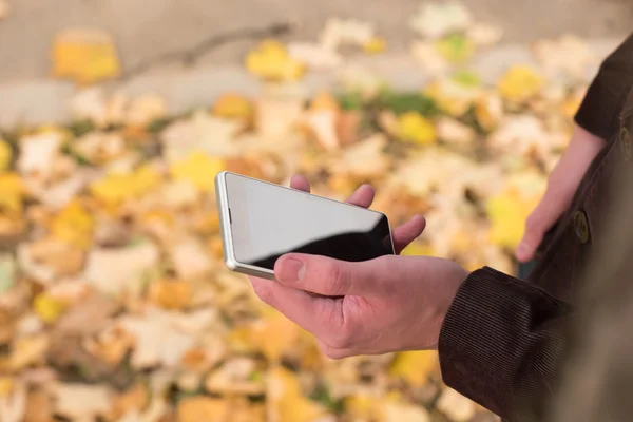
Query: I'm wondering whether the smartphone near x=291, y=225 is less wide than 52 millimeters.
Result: nope
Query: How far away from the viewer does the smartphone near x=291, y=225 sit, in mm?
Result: approximately 697 millimeters
